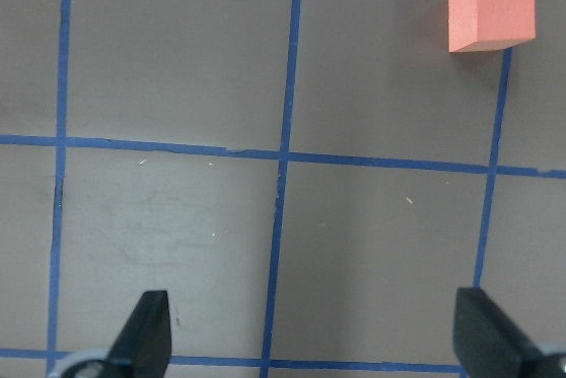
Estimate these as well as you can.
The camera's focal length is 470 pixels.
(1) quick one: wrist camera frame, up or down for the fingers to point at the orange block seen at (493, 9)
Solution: Up
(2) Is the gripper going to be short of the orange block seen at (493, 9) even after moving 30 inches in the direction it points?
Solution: No
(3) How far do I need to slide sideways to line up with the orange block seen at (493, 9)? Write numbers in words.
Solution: Right by eight inches
